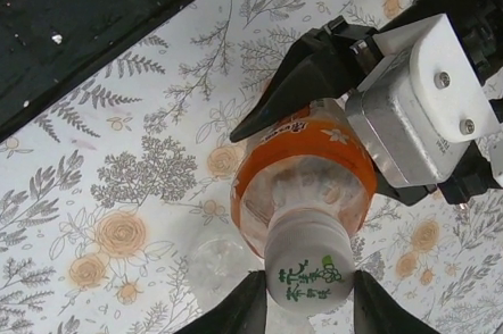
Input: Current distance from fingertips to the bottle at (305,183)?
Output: 3.9 cm
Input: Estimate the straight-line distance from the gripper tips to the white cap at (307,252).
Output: 1.4 cm
